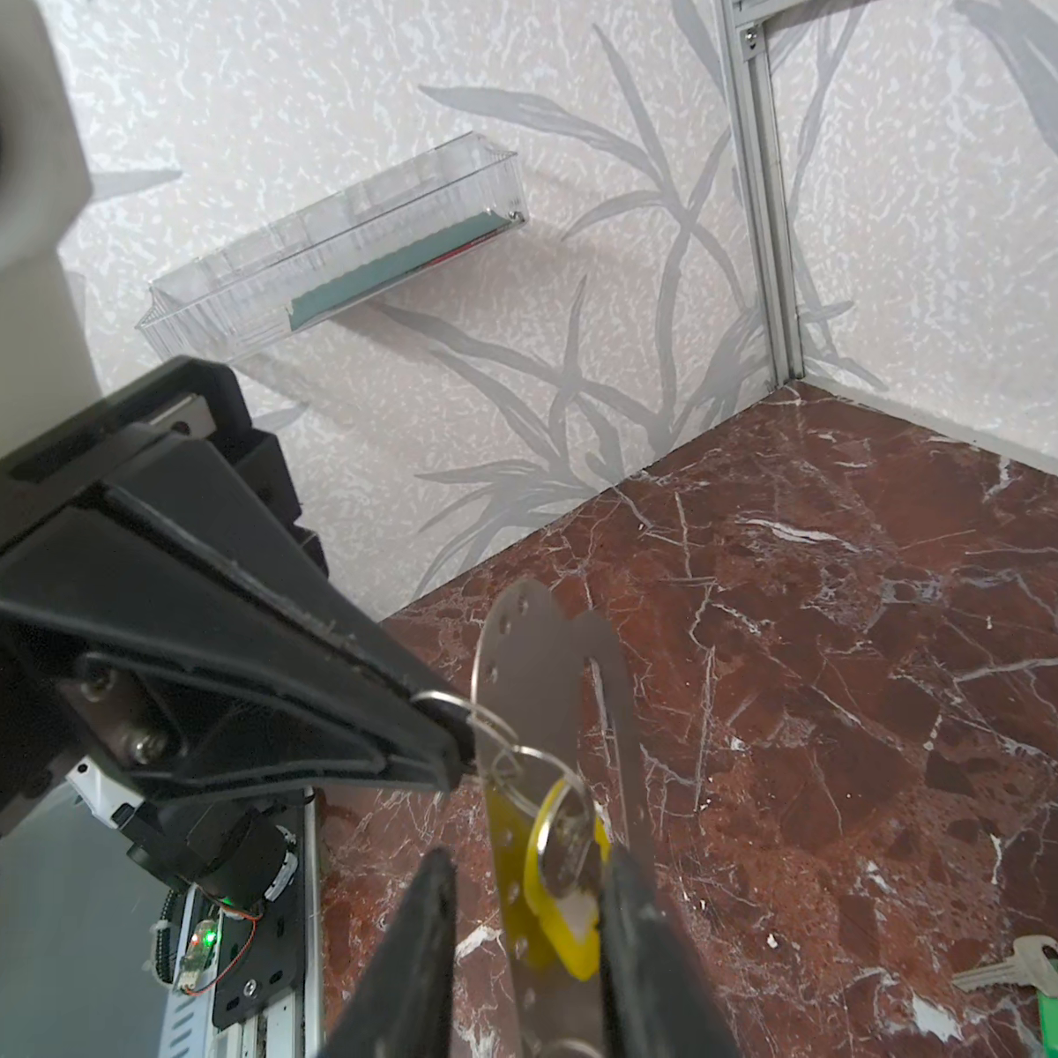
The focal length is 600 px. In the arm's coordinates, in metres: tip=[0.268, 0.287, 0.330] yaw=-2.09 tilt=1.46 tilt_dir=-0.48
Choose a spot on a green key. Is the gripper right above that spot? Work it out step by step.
Green key: pixel (1019, 968)
Spot straight below the gripper: (514, 876)
Gap right in the picture ≈ 0.152 m
Gap up in the picture ≈ 0.081 m, ignoring height (the point only appears below the landing spot because of the viewpoint)
Picture right, in the arm's axes = (cos(yaw), sin(yaw)) = (cos(-2.09), sin(-2.09)) = (-0.496, -0.868)
Picture up, in the arm's axes = (-sin(yaw), cos(yaw)) = (0.868, -0.496)
Move = gap right × picture right + gap up × picture up = 0.152 × (-0.496, -0.868) + 0.081 × (0.868, -0.496) = (-0.005, -0.172) m
New position = tip + move = (0.268, 0.287) + (-0.005, -0.172) = (0.263, 0.115) m
Distance to move = √((-0.005)² + (-0.172)²) = 0.172 m
Lined up (within 0.02 m)? 0.172 ≥ 0.02, so no
